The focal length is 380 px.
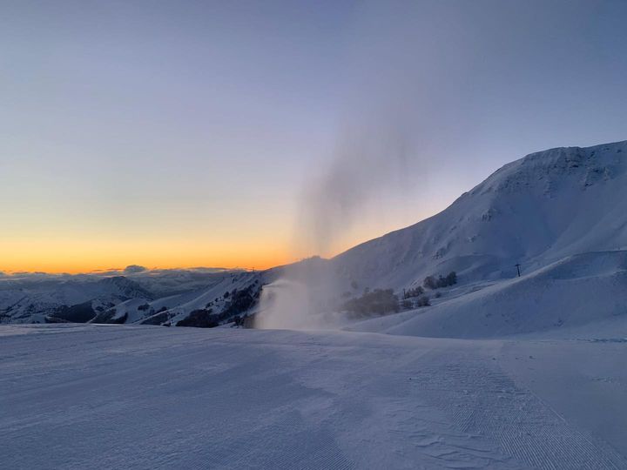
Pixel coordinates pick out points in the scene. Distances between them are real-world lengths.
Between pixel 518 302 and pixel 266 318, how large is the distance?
47.4 m

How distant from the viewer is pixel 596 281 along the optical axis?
121ft

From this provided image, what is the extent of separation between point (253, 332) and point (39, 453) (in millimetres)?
14613

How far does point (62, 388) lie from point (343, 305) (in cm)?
7180

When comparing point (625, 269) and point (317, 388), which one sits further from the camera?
point (625, 269)

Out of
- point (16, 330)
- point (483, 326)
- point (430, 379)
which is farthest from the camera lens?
point (483, 326)

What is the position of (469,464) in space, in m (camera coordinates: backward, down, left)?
(-4.53, 2.71, -1.85)

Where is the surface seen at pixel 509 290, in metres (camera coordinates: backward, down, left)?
(-39.25, 5.66, -20.02)

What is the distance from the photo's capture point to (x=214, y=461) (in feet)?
14.7

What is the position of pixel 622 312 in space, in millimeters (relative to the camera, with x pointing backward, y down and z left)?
(-31781, 6461, -25593)

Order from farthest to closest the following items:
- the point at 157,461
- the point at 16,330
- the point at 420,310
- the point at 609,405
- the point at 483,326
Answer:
1. the point at 420,310
2. the point at 483,326
3. the point at 16,330
4. the point at 609,405
5. the point at 157,461

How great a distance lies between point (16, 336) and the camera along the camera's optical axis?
15422 mm

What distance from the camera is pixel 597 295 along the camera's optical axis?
34.9 metres

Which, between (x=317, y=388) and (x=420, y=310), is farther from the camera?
(x=420, y=310)

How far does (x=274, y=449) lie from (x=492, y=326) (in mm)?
34262

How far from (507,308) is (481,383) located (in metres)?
31.9

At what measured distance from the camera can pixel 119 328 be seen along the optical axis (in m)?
19.7

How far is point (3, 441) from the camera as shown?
16.5ft

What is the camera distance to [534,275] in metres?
41.8

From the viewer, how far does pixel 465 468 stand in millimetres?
4418

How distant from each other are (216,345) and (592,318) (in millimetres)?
32879

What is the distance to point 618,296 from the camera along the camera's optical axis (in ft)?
111

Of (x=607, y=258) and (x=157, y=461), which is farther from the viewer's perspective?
(x=607, y=258)
